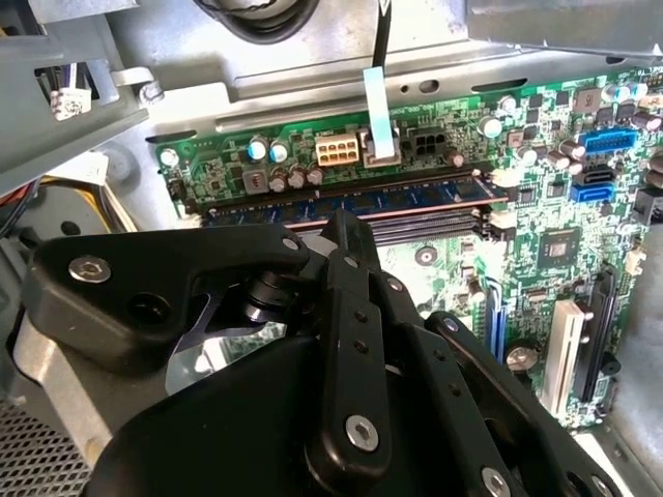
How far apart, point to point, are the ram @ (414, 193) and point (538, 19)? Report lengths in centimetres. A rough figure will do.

That's roughly 8 cm.

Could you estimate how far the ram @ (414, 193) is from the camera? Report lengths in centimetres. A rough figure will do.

I'd say 18 cm.

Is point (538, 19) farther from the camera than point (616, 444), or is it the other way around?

Point (616, 444).

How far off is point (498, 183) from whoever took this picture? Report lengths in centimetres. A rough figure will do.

Its depth is about 19 cm.

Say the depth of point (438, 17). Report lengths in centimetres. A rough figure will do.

Close to 18 cm.

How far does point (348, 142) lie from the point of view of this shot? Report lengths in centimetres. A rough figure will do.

I'd say 19 cm.

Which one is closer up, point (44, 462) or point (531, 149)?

Point (44, 462) sits closer.

